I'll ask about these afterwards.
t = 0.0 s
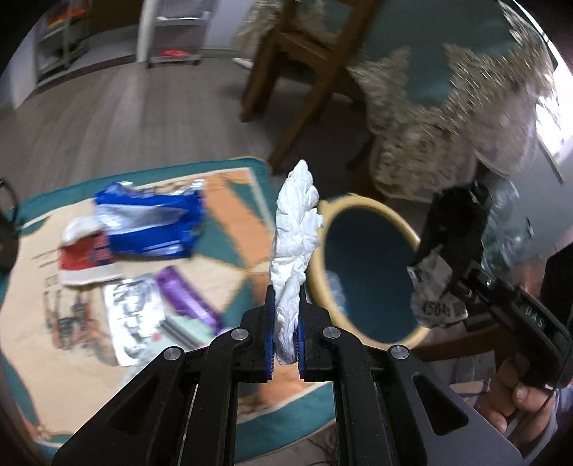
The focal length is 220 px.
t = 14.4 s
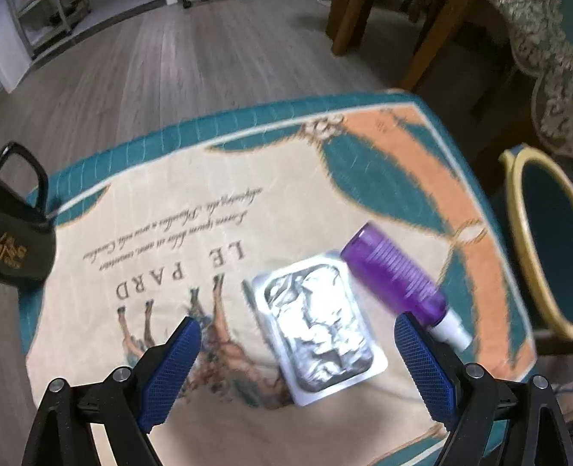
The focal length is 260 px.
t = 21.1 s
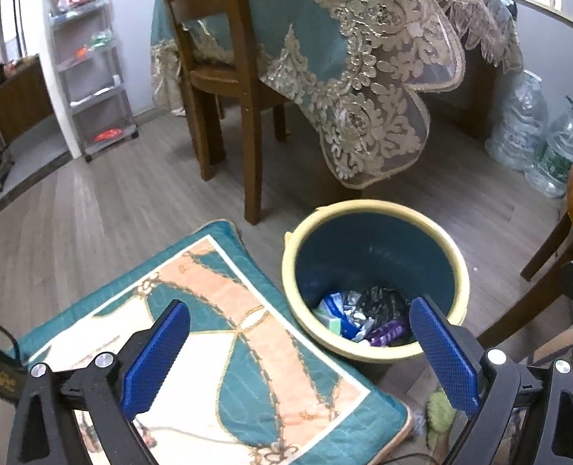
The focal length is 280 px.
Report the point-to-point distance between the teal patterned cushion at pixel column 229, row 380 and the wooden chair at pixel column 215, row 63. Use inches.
roughly 28.2 in
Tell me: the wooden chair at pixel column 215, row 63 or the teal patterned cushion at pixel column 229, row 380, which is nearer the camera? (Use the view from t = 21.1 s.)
the teal patterned cushion
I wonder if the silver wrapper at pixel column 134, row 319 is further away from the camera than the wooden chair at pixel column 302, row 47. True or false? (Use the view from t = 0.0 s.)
false
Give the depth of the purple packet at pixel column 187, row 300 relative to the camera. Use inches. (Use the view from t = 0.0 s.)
roughly 7.9 in
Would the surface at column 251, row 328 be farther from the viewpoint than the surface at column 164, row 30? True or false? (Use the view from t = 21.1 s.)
false
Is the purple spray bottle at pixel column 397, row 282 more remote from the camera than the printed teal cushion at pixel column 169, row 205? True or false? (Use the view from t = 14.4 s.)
false
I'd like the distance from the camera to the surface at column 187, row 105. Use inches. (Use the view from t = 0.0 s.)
roughly 29.1 in
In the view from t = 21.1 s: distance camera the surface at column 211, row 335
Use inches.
roughly 12.8 in
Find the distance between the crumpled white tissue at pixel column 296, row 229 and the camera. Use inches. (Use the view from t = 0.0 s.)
roughly 4.4 in
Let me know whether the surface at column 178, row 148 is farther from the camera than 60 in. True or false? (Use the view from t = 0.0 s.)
false
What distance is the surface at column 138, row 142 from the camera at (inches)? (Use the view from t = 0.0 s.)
roughly 22.4 in
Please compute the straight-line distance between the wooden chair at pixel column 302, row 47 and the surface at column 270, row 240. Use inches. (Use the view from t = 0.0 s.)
roughly 20.5 in
